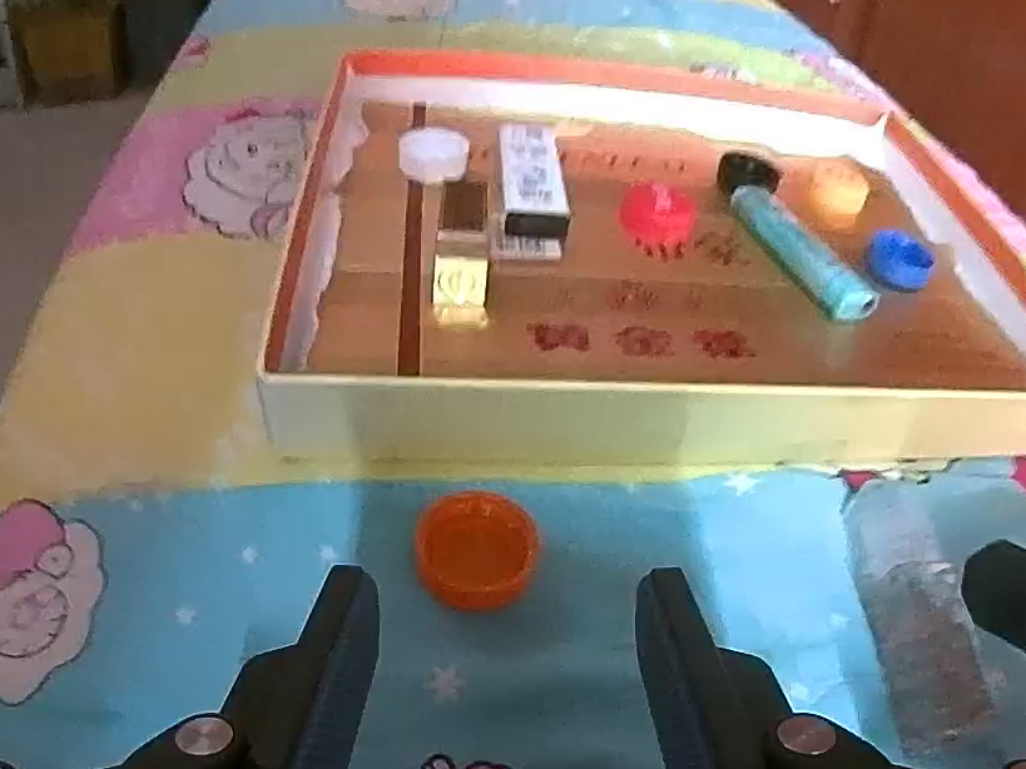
Comparing the gold box @ <461, 269> with the shallow cardboard tray, the nearer to the camera is the shallow cardboard tray.
The estimated depth of the white box @ <534, 182> from the camera is 12.1 inches.
The orange bottle cap measures 1.3 inches across.
The orange bottle cap sits 7.6 inches from the camera.
